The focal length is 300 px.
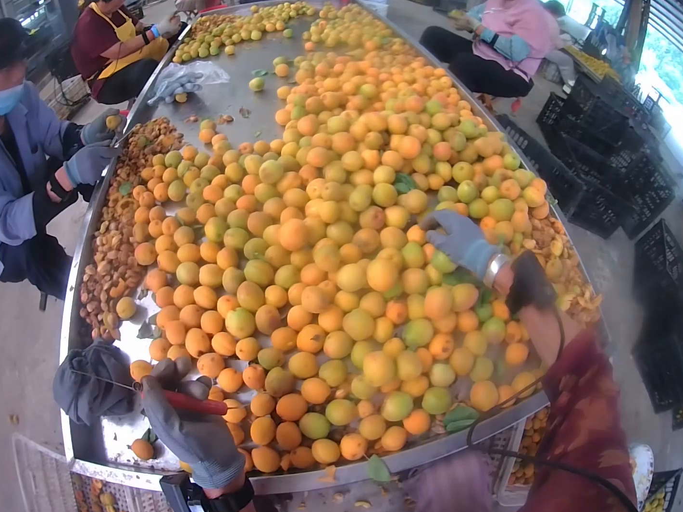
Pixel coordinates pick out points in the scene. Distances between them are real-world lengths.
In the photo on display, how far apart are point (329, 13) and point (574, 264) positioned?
1.626m

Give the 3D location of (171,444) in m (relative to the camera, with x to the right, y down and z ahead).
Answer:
(-0.157, 0.177, 0.200)

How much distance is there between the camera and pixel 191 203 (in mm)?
501

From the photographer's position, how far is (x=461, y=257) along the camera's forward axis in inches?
15.51

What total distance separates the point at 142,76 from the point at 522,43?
5.521ft

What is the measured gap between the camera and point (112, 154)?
1.647 ft

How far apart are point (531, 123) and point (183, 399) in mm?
2233

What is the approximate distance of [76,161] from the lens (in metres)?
0.426

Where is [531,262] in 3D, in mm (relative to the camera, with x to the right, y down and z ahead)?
(223, 8, 295)

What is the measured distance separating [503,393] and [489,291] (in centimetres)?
17.3

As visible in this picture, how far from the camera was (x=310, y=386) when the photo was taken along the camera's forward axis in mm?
367

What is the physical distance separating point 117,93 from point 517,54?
1866mm

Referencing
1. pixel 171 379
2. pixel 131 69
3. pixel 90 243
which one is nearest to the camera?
pixel 171 379

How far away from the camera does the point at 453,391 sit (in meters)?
0.404

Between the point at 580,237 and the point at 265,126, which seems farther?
the point at 580,237

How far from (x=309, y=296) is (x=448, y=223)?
233 millimetres

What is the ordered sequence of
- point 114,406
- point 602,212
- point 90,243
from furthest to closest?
point 602,212, point 90,243, point 114,406

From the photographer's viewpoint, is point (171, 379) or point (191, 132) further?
point (191, 132)

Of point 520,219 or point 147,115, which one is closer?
point 520,219

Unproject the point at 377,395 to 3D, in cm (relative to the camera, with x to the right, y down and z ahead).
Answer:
(5.3, 20.1, 39.2)

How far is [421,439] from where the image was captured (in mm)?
354

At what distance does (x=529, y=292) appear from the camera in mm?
310

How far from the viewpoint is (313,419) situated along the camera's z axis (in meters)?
0.345
